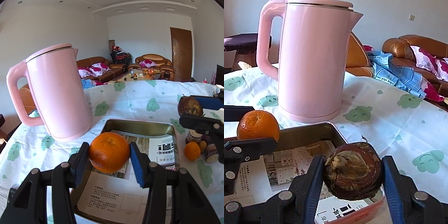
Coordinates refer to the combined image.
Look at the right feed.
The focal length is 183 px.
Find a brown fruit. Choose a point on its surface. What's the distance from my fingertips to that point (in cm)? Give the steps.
Where the fingertips would meet: pixel (352, 163), depth: about 12.9 cm
Brown fruit: pixel (354, 170), depth: about 10.2 cm
Forward = object depth - fingertip depth = 10.2 - 12.9 = -2.7 cm
Right of the fingertips: about 0.0 cm
Down from the fingertips: about -0.4 cm
Distance = sqrt(forward^2 + right^2 + down^2) = sqrt((-2.7)^2 + 0.0^2 + (-0.4)^2) = 2.7 cm
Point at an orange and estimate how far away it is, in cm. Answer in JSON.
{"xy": [257, 125], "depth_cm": 15.9}
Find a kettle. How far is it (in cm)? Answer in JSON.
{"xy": [311, 60], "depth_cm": 29.0}
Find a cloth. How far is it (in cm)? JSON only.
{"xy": [411, 122], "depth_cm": 35.2}
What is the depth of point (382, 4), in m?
2.244
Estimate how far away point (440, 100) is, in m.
1.508
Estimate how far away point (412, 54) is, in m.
2.286
